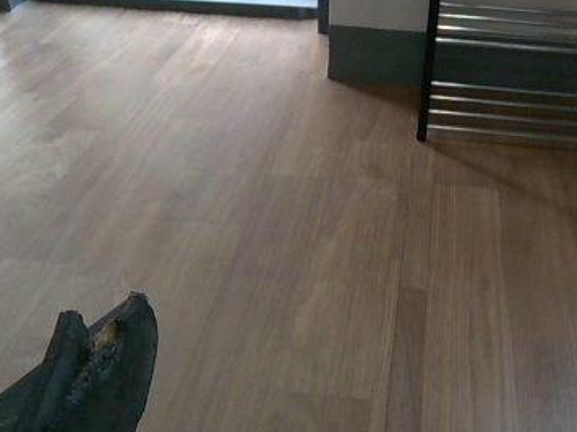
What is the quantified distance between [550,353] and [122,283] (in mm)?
537

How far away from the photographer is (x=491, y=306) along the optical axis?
0.790m

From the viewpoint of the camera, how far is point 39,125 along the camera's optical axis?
1.224 m

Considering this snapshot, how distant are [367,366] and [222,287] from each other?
0.730 feet

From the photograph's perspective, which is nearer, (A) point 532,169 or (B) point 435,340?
(B) point 435,340

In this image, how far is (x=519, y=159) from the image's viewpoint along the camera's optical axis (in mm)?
1051

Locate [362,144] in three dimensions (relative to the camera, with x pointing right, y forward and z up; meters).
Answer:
(0.129, 1.116, 0.124)

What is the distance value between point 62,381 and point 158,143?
1.104 metres

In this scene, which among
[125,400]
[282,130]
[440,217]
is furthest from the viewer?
[282,130]

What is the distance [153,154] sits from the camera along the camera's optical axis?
3.697 feet

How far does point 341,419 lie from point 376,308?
16.5cm

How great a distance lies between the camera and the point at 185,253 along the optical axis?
2.987 feet

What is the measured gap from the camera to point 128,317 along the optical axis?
9.3 cm

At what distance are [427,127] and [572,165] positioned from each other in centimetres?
25.0

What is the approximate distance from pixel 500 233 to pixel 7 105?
96.1cm

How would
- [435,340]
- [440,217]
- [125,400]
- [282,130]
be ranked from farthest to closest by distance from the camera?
1. [282,130]
2. [440,217]
3. [435,340]
4. [125,400]

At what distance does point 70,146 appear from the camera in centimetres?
115.9

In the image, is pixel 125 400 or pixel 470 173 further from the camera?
pixel 470 173

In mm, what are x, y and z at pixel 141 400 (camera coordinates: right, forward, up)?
(-21, 97, -26)

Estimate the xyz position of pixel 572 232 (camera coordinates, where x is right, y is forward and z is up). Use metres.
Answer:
(0.406, 0.891, -0.024)

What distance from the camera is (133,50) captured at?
148.9 cm

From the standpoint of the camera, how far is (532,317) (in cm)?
77.0

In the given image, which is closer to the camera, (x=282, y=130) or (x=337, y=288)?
(x=337, y=288)
